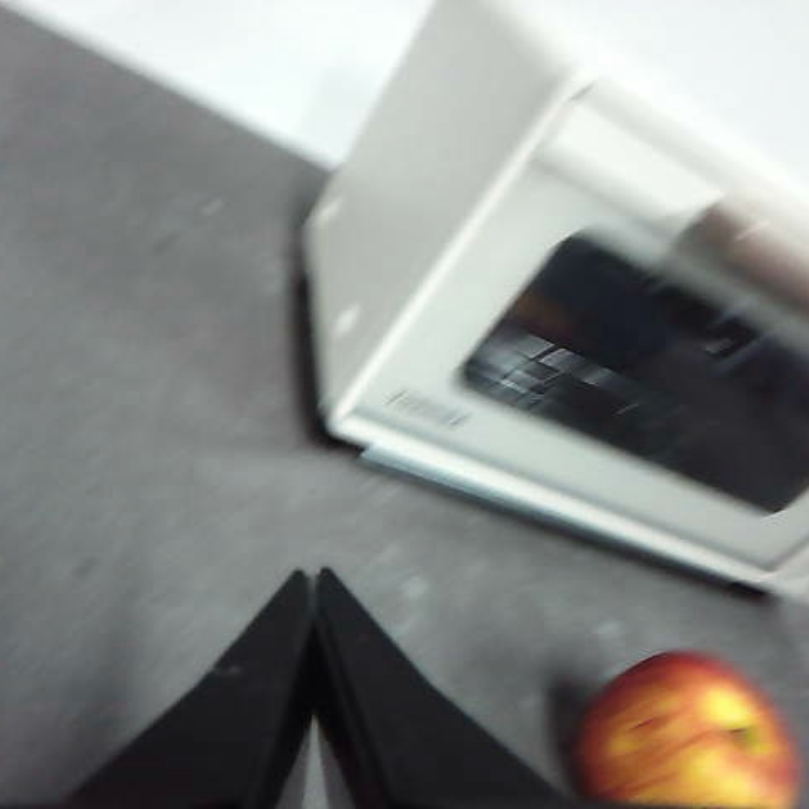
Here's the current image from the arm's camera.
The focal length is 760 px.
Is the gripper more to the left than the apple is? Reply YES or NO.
YES

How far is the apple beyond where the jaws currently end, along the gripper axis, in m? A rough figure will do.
0.12 m

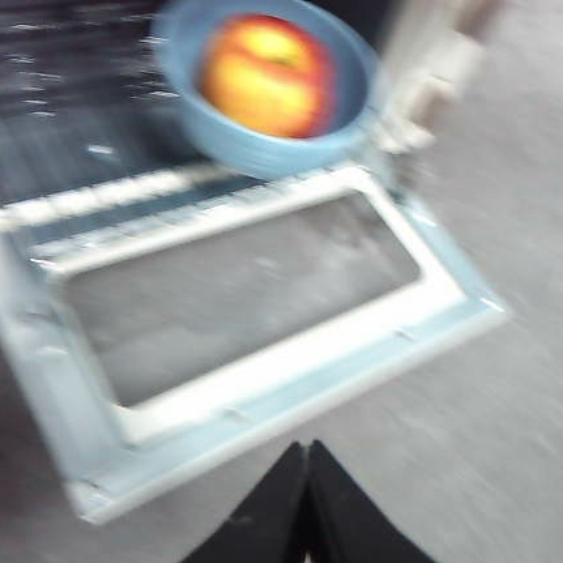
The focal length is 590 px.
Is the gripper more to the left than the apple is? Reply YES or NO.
NO

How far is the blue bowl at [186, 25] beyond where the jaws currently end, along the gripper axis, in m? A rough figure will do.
0.28 m

